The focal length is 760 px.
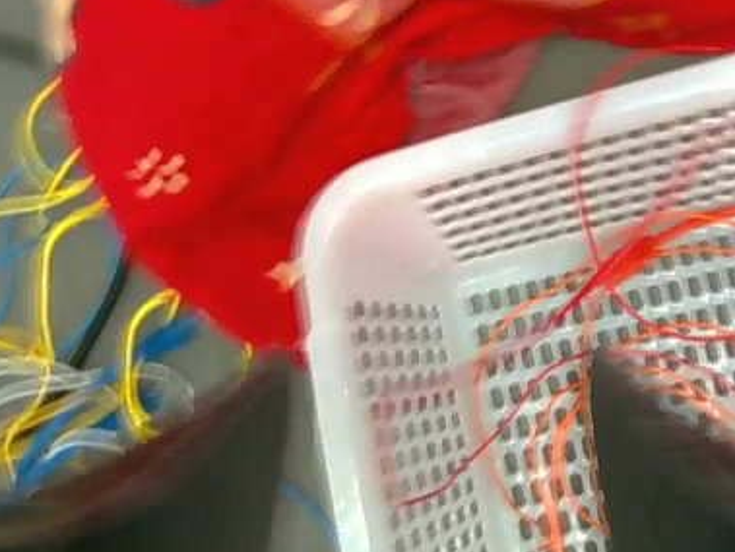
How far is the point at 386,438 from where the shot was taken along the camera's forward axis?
303 millimetres

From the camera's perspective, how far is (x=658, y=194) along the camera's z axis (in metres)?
0.329

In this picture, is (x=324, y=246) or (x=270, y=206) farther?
(x=270, y=206)

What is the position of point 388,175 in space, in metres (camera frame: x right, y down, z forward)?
(0.009, -0.039, 0.294)

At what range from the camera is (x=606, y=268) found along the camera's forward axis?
360mm

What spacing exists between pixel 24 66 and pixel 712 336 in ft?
1.360

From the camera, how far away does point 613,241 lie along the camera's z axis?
1.171ft

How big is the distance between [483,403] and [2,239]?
0.289m

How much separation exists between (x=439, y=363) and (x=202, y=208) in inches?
5.39

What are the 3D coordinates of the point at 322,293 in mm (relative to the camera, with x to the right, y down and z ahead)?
(-16, 7, 297)

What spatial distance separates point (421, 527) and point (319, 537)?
9.6 centimetres

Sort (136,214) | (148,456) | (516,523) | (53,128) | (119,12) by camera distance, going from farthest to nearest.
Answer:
(53,128), (136,214), (516,523), (119,12), (148,456)

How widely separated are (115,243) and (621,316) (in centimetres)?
27.4

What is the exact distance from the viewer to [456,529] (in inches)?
13.02

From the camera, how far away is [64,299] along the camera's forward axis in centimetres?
44.0

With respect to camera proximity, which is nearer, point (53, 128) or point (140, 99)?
point (140, 99)

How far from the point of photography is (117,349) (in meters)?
0.427

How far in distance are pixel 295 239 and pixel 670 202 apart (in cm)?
18.2

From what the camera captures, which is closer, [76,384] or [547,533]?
[547,533]

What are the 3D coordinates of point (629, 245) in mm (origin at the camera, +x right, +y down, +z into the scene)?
(126, -15, 354)

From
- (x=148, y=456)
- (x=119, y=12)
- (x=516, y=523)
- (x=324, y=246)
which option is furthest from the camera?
(x=516, y=523)

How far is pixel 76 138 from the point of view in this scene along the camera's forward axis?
387 mm

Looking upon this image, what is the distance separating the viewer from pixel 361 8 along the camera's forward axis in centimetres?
34.5
